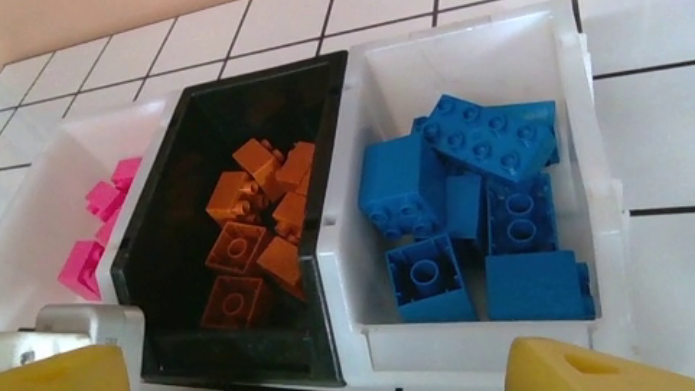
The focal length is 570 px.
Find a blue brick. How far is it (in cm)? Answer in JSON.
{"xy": [542, 286], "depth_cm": 24.4}
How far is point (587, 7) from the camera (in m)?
0.386
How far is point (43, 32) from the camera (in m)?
0.724
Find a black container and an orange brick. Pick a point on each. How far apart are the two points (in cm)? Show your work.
Black container: at (283, 106), depth ≈ 37.2 cm
Orange brick: at (254, 156), depth ≈ 38.2 cm
Gap in the image plane ≈ 3.8 cm
Depth gap = 38.2 − 37.2 = 1.0 cm
Straight-line distance = √(gap in the image plane² + depth gap²) = √(3.8² + 1.0²) = 3.9 cm
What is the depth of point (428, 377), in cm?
24.3
